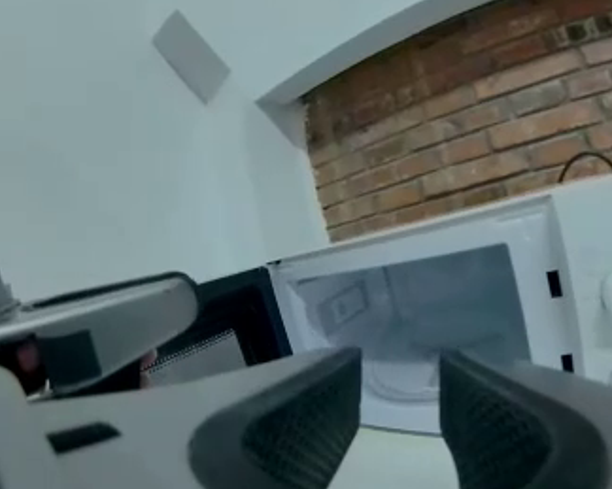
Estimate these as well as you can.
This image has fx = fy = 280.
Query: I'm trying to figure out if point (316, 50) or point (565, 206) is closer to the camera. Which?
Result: Point (565, 206).
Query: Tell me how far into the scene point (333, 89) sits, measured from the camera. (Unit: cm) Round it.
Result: About 72 cm.
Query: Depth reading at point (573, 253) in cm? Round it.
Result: About 13 cm.
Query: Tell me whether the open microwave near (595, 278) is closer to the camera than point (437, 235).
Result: Yes.
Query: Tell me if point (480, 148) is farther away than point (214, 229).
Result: No.
